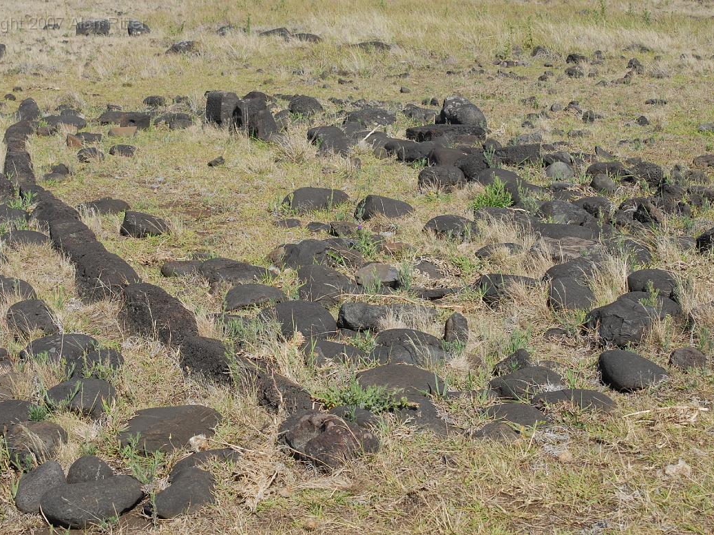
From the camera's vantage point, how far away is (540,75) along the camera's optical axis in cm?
1666

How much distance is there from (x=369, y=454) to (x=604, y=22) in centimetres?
1959

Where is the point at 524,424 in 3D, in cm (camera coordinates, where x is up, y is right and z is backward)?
(-85, 90, -428)

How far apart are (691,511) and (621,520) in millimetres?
309

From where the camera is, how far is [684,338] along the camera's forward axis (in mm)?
5220

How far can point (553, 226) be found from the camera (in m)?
7.68

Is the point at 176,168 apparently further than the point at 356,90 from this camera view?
No

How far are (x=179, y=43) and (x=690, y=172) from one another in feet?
48.1

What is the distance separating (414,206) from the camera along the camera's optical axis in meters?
9.04

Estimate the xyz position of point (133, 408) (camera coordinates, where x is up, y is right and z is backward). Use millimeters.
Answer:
(-832, -1317, -4747)

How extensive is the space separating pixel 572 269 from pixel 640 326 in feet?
3.96

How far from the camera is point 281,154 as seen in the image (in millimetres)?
10847

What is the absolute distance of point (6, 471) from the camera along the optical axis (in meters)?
4.18

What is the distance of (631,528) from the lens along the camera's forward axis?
3.38 m

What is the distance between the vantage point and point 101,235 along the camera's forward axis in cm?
810

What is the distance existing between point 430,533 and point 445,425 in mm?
918

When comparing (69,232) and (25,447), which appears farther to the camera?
(69,232)

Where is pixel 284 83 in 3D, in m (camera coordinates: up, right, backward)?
(3.80, -1.50, -16.53)

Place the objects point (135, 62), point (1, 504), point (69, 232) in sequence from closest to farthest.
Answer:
point (1, 504) → point (69, 232) → point (135, 62)

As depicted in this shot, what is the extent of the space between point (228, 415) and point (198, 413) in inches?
6.6

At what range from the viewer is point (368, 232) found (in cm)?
776

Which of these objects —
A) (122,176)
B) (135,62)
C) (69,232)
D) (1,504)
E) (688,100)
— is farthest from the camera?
(135,62)

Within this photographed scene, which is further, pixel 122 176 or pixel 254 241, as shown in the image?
pixel 122 176
